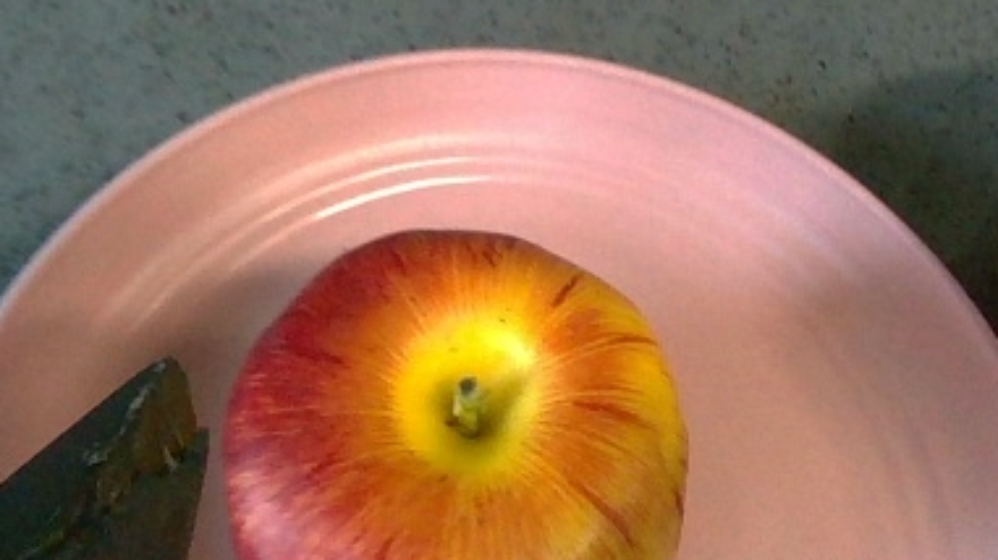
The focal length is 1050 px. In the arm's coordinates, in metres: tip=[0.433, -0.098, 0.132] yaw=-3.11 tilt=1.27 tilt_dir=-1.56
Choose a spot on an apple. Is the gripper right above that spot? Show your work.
Apple: pixel (459, 480)
Spot straight below the gripper: (558, 535)
Error right in the image ≈ -0.013 m
Error up in the image ≈ 0.007 m
Image right, in the arm's axes = (cos(yaw), sin(yaw)) = (cos(-3.11), sin(-3.11)) = (-1.000, -0.032)
Image up, in the arm's axes = (-sin(yaw), cos(yaw)) = (0.032, -1.000)
Move = error right * image right + error up * image up = -0.013 * (-1.000, -0.032) + 0.007 * (0.032, -1.000) = (0.013, -0.007) m
Goal = tip + move = (0.433, -0.098) + (0.013, -0.007) = (0.446, -0.105) m
Length of the move = sqrt(0.013^2 + (-0.007)^2) = 0.015 m
Lined up (within 0.02 m)? 0.015 < 0.02, so yes
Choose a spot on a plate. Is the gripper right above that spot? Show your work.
Plate: pixel (836, 430)
Spot straight below the gripper: (558, 535)
Error right in the image ≈ 0.065 m
Error up in the image ≈ 0.049 m
Image right, in the arm's axes = (cos(yaw), sin(yaw)) = (cos(-3.11), sin(-3.11)) = (-1.000, -0.032)
Image up, in the arm's axes = (-sin(yaw), cos(yaw)) = (0.032, -1.000)
Move = error right * image right + error up * image up = 0.065 * (-1.000, -0.032) + 0.049 * (0.032, -1.000) = (-0.063, -0.051) m
Goal = tip + move = (0.433, -0.098) + (-0.063, -0.051) = (0.370, -0.149) m
Length of the move = sqrt((-0.063)^2 + (-0.051)^2) = 0.081 m
Lined up (within 0.02 m)? 0.081 >= 0.02, so no
